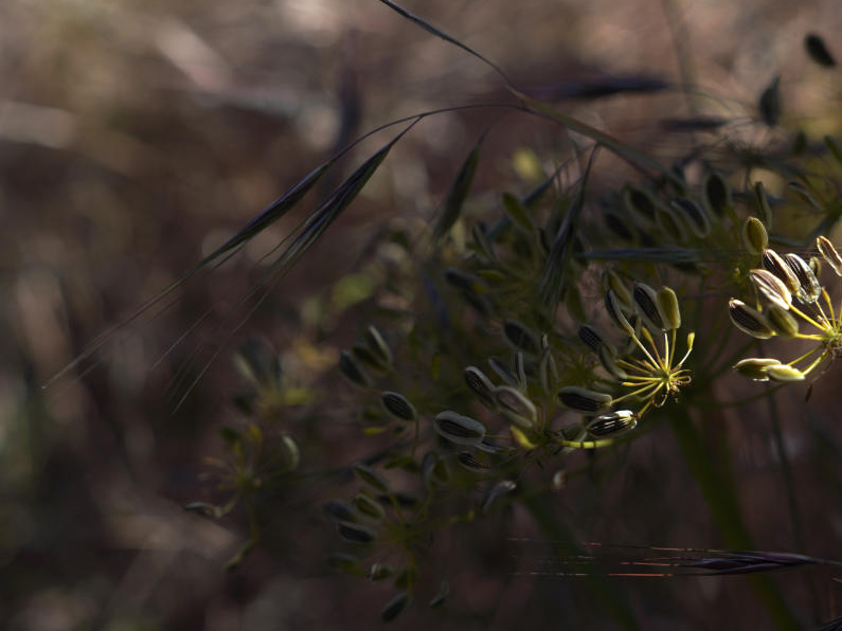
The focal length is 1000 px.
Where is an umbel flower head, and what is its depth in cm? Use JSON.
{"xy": [795, 308], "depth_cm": 18.0}
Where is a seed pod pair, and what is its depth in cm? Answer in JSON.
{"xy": [768, 370], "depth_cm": 17.8}
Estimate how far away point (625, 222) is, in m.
0.23
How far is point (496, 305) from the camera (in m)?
0.24
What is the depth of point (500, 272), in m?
0.23
